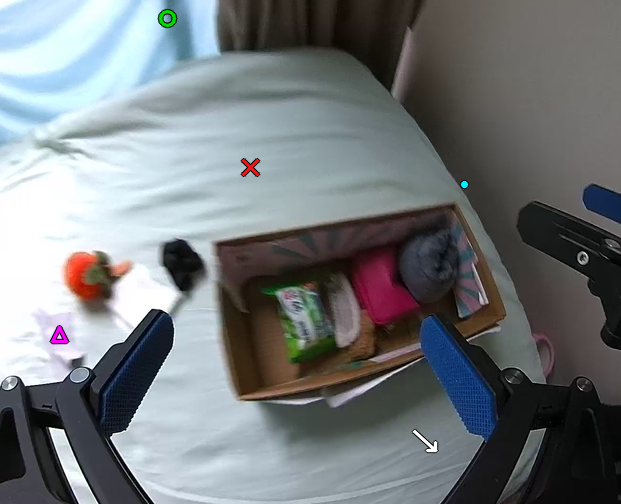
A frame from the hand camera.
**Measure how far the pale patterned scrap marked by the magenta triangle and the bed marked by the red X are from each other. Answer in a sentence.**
Between the pale patterned scrap marked by the magenta triangle and the bed marked by the red X, the distance is 0.437 m.

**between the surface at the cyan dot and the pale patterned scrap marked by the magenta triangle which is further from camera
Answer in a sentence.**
Comparing how far the surface at the cyan dot and the pale patterned scrap marked by the magenta triangle are from the camera, the farther is the surface at the cyan dot.

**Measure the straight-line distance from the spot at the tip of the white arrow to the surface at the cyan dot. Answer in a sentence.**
As the crow flies, the spot at the tip of the white arrow to the surface at the cyan dot is 0.622 m.

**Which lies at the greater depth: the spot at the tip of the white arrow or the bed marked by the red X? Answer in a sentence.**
Comparing the spot at the tip of the white arrow with the bed marked by the red X, the object at greater depth is the bed marked by the red X.

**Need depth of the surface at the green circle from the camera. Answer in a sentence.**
The camera is separated from the surface at the green circle by 0.596 m.

